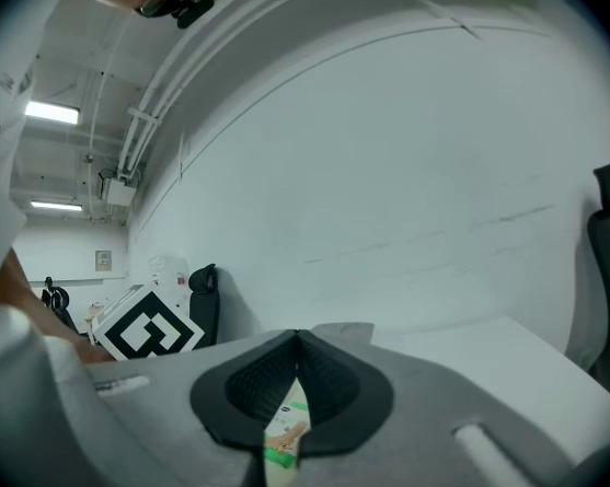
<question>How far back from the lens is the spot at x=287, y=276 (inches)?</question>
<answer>28.3 in</answer>
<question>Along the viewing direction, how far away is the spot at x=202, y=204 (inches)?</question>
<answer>43.1 in</answer>
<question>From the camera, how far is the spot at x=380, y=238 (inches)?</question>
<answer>21.6 in</answer>
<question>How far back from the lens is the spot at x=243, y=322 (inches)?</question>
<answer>33.0 in</answer>
